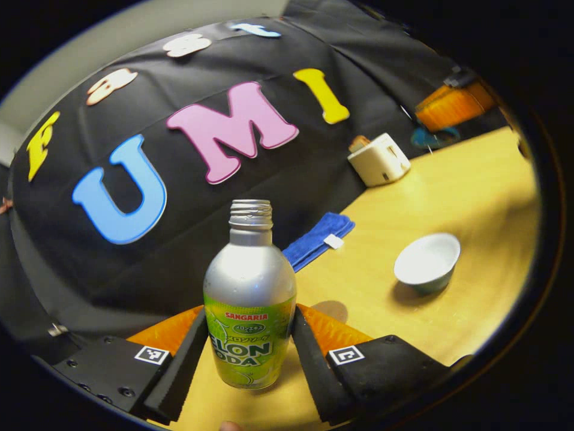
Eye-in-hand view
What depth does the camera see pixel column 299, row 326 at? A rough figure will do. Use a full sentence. Pixel column 299, row 326 appears at a camera distance of 103 mm.
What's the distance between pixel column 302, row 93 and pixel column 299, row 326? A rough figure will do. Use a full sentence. Measured in 3D, the distance from pixel column 302, row 93 to pixel column 299, row 326 is 604 mm.
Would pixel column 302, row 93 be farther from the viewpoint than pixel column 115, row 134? yes
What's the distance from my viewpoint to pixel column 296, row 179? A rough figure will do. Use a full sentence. The estimated depth of pixel column 296, row 179 from the camera is 465 mm.
